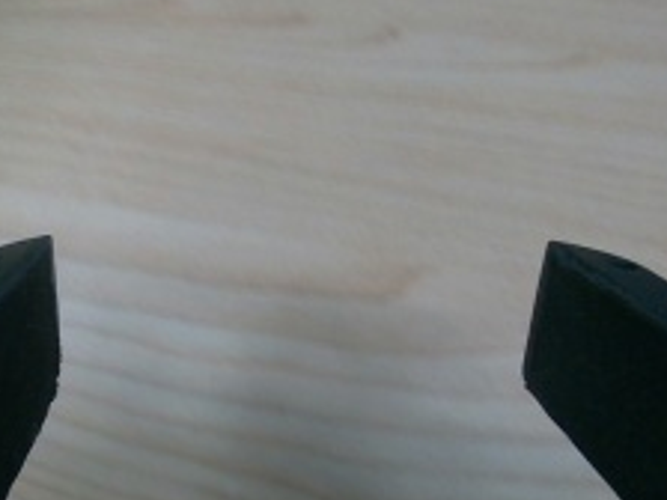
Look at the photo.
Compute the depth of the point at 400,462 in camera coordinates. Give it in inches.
About 6.1 inches from the camera.
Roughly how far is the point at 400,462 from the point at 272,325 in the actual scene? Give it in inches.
Close to 1.8 inches.
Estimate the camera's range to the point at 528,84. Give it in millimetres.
Estimated at 228 millimetres.
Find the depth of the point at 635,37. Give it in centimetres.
Its depth is about 24.7 centimetres.
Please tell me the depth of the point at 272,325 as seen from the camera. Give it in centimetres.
The camera is 16.8 centimetres from the point at 272,325.
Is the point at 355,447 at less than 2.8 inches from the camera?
Nope.
